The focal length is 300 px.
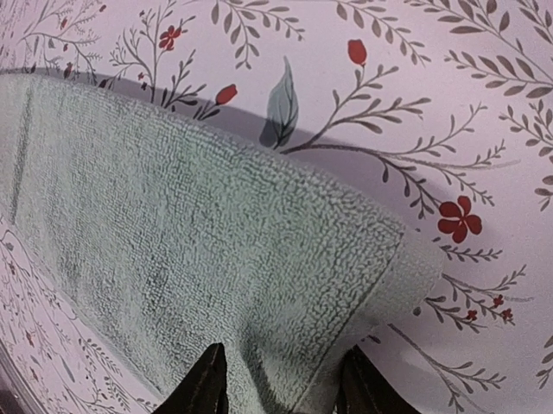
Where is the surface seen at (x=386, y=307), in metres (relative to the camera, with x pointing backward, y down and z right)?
(-0.079, 0.030, 0.032)

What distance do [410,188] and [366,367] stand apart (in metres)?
0.055

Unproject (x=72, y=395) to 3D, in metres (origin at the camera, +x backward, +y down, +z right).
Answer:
(-0.177, 0.168, -0.181)

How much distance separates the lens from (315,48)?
0.092 metres

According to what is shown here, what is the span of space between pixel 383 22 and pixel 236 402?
153mm

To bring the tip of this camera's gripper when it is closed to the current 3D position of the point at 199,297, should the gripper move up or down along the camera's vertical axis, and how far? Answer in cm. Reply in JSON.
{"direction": "up", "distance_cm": 1.8}

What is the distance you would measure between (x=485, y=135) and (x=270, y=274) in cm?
8.1

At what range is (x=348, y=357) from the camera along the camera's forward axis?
81 millimetres

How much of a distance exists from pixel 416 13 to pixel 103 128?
138mm

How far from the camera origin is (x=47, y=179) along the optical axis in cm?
14.5

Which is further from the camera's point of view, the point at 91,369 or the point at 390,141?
the point at 91,369

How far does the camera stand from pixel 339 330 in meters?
0.080

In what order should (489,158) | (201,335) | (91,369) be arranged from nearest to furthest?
(489,158) → (201,335) → (91,369)

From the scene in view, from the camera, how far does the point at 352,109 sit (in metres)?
0.089

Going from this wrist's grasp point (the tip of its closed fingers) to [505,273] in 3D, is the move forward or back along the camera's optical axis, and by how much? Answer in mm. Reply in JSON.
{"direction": "back", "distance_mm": 20}

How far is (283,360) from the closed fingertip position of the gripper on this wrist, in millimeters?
6

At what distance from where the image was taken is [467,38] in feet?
0.239

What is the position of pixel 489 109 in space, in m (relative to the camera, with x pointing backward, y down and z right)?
(-0.073, -0.030, 0.067)

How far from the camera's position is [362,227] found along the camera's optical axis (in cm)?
7.6

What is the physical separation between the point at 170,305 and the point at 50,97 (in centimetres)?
14.6

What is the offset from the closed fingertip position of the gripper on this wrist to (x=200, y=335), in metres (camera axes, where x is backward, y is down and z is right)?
(-0.012, -0.001, -0.032)

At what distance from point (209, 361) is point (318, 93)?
0.300 feet

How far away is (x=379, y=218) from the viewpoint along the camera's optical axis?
75 millimetres

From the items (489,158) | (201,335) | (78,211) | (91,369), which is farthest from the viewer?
(91,369)

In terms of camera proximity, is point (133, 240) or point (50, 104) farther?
point (50, 104)

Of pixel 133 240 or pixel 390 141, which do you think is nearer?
pixel 390 141

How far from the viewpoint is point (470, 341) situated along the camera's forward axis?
0.255ft
